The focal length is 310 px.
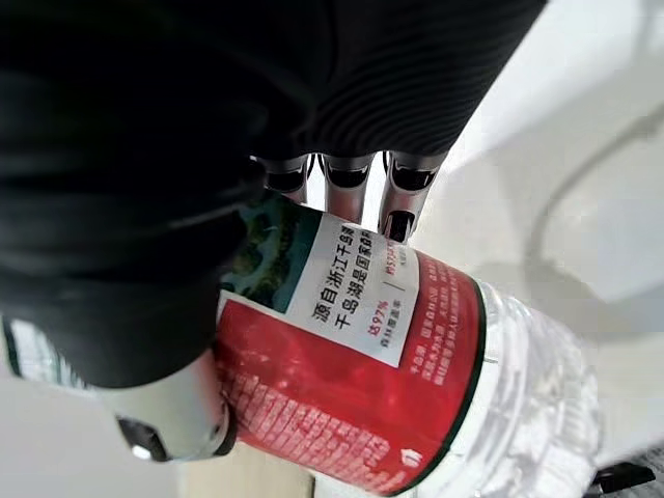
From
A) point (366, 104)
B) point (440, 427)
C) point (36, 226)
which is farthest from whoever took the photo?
point (440, 427)

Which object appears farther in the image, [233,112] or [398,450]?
[398,450]

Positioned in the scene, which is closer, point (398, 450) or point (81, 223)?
point (81, 223)

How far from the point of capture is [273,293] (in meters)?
0.087

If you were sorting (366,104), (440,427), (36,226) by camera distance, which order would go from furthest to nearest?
1. (440,427)
2. (366,104)
3. (36,226)

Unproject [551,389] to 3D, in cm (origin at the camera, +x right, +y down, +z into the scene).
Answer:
(6.5, 3.6, 8.9)

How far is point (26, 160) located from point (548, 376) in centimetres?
12.3

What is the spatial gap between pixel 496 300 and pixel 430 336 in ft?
0.093

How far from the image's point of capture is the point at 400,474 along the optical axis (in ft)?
0.291

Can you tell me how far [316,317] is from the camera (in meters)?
0.088

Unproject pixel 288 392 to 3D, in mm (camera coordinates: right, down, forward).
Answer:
(-9, 35, 84)

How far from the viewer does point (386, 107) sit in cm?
6.4

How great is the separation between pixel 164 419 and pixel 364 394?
49 mm

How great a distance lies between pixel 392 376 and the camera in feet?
0.282

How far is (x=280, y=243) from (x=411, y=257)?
43 mm

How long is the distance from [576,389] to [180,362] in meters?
0.107

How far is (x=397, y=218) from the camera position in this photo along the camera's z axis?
0.138m

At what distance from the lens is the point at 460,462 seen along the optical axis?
0.084 metres

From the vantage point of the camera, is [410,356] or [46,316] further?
[410,356]

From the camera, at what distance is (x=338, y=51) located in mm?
49

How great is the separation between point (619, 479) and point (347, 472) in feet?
1.950

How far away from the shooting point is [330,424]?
0.085 meters

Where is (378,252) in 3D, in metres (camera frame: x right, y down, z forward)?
(0.017, -0.003, 0.098)
